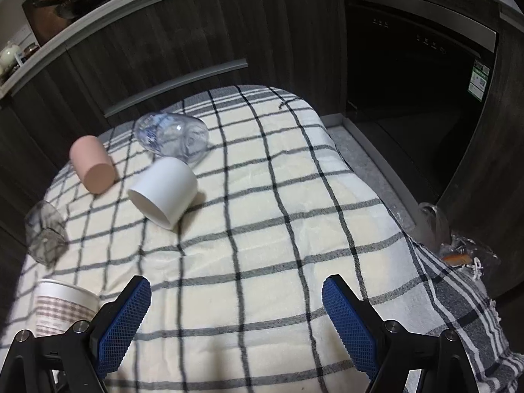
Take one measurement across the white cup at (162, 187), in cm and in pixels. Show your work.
True size ≈ 6.3 cm
Edges: (143, 172), (187, 207)
Apparent size = sqrt((187 - 143)^2 + (207 - 172)^2) = 56 px
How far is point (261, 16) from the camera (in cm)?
58.6
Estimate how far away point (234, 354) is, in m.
0.177
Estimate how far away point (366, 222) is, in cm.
21.9
